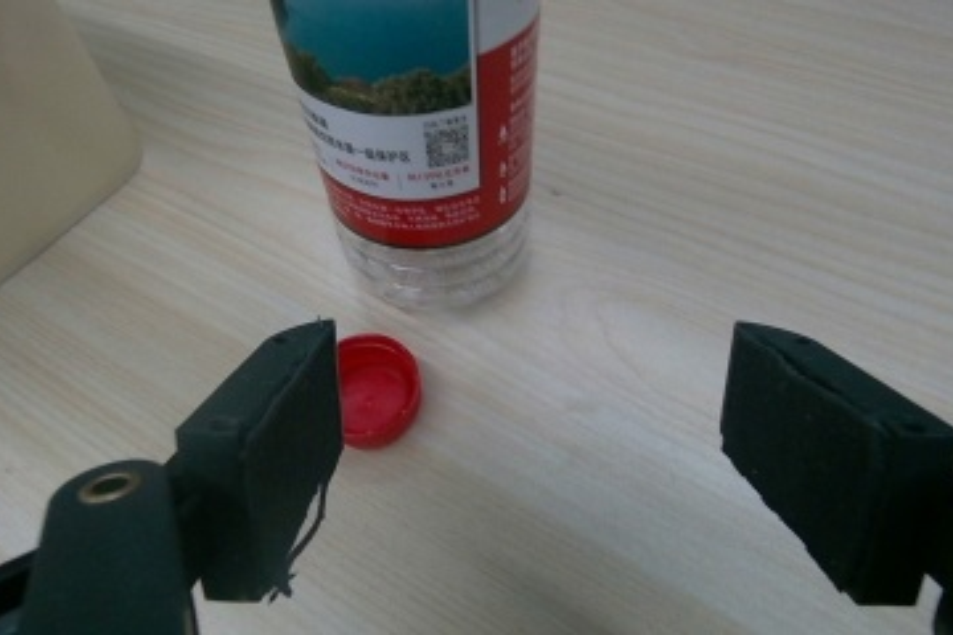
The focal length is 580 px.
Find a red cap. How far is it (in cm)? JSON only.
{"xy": [377, 387], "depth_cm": 17.2}
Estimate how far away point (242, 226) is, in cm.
21.5
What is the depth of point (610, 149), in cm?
23.1
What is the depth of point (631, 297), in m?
0.19
